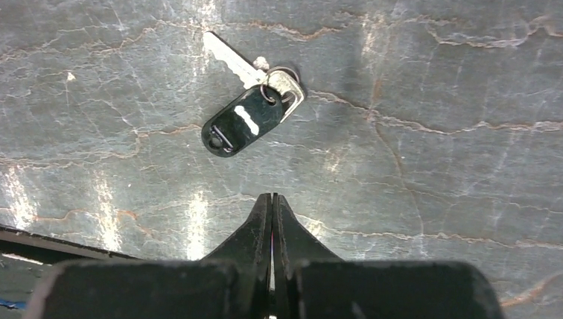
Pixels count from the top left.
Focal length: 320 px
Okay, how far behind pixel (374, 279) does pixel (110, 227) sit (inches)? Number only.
7.0

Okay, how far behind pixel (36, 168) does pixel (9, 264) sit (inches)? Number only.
2.0

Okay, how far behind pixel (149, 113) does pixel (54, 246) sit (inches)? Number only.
2.5

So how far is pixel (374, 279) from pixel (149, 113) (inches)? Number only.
6.2

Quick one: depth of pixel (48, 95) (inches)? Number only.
6.6

